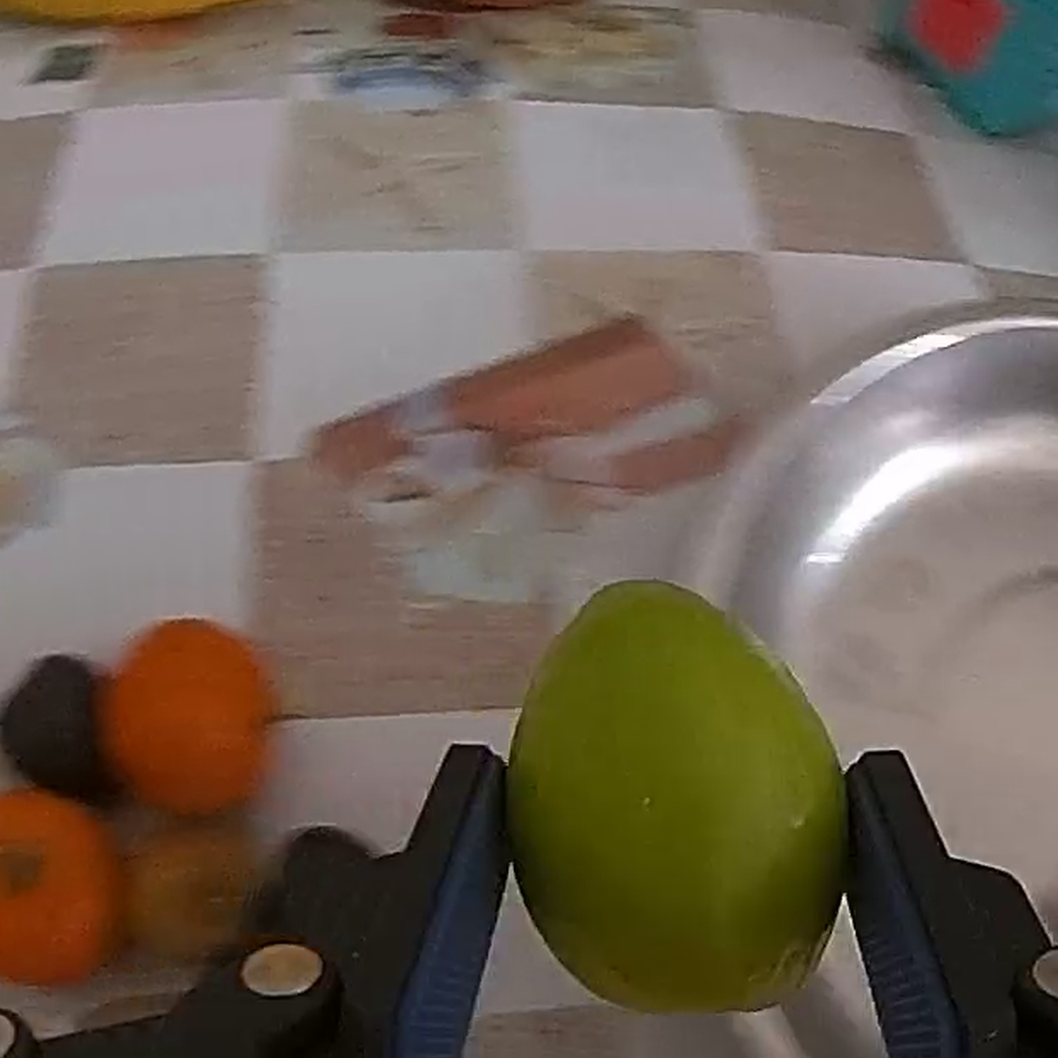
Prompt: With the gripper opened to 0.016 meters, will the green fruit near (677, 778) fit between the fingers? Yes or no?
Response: no

